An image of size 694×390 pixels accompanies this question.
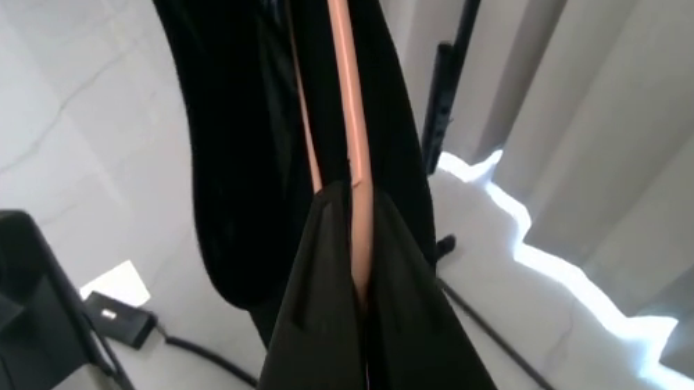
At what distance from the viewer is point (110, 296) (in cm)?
118.0

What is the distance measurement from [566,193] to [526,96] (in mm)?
298

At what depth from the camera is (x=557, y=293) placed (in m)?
1.239

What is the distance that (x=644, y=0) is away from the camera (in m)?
0.945

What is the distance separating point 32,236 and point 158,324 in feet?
2.663

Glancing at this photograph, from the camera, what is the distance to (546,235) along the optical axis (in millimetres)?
1345

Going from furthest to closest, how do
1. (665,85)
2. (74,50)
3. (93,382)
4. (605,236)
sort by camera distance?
(74,50), (605,236), (665,85), (93,382)

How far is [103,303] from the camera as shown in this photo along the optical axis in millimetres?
1144

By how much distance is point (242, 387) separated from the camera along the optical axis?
1067 millimetres

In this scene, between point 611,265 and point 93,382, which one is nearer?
point 93,382

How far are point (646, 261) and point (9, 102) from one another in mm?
2166

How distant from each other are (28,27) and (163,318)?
1.589 m

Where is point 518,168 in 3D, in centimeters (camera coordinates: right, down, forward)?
(52.0, -8.1, 141.4)

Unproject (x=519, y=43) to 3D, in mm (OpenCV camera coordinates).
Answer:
(466, -412, 1260)

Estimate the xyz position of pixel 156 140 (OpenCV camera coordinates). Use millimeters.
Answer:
(-667, -190, 1509)

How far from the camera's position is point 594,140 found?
3.761ft

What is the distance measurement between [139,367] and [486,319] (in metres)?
0.906

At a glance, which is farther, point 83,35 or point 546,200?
point 83,35

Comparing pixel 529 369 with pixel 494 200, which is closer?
pixel 529 369

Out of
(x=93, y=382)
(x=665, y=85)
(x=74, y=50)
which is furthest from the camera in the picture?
(x=74, y=50)

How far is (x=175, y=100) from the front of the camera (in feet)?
5.345

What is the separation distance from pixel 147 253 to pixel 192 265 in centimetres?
14.4

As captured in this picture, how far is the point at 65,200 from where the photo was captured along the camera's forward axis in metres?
1.352
